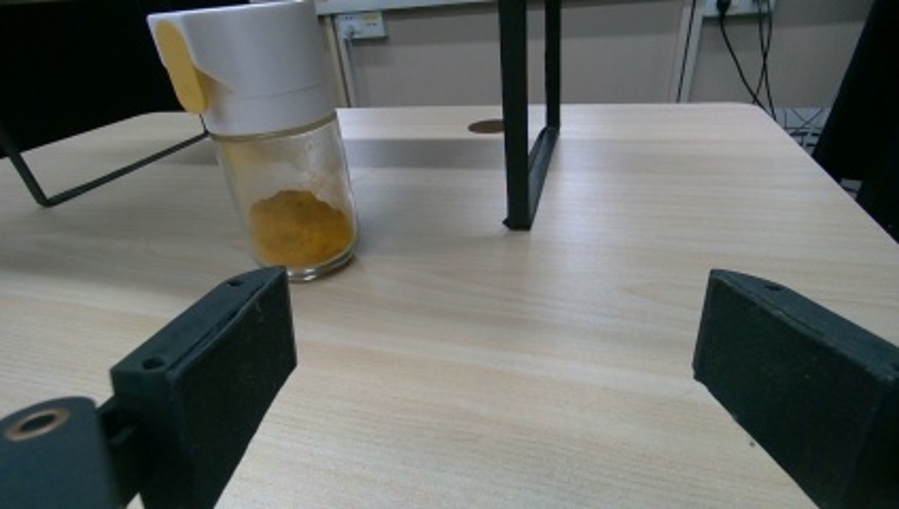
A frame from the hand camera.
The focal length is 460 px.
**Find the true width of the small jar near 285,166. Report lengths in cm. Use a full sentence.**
A gripper closing on the small jar near 285,166 needs an opening of about 6.9 centimeters.

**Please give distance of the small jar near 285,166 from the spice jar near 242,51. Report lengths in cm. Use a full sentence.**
The estimated distance from the spice jar near 242,51 to the small jar near 285,166 is 6.2 centimeters.

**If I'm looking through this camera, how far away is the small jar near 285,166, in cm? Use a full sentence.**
The small jar near 285,166 has a depth from the camera of 26.4 centimeters.

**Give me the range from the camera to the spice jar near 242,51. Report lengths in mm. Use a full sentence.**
The spice jar near 242,51 is at a depth of 231 millimeters.

